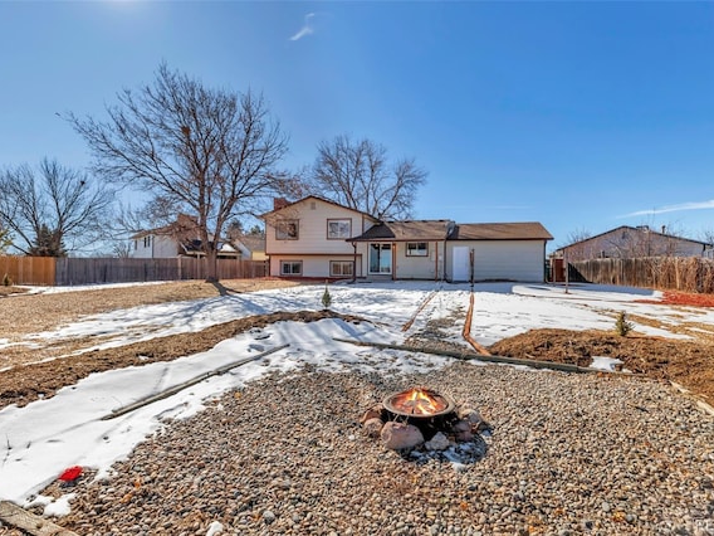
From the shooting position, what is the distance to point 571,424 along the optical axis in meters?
2.79

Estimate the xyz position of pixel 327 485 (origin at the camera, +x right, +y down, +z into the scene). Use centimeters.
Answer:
(-19, 139, 217)

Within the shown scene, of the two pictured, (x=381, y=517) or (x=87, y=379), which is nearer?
(x=381, y=517)

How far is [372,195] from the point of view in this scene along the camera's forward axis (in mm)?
32839

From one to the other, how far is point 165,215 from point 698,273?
2389cm

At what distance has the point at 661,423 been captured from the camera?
108 inches

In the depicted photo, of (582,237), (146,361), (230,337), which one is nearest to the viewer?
(146,361)

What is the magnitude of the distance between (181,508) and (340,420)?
1.36 metres

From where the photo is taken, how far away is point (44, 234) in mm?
30067

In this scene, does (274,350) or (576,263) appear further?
(576,263)

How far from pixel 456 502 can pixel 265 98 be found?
19.0m

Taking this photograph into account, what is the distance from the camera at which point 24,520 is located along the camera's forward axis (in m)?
1.90

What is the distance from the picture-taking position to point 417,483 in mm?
2141

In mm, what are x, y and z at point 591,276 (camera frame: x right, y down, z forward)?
(14980, 529, 20621)

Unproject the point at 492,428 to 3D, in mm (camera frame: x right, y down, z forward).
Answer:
(1149, 1359, 2783)

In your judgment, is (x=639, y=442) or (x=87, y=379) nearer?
(x=639, y=442)

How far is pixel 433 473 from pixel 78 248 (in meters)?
38.7

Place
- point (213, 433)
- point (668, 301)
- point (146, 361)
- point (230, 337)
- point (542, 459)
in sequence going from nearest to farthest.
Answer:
point (542, 459)
point (213, 433)
point (146, 361)
point (230, 337)
point (668, 301)

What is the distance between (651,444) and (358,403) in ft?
7.95

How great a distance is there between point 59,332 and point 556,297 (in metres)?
13.9

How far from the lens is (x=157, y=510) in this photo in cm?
198

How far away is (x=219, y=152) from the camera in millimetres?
16621

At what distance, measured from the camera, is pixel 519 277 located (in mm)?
17839
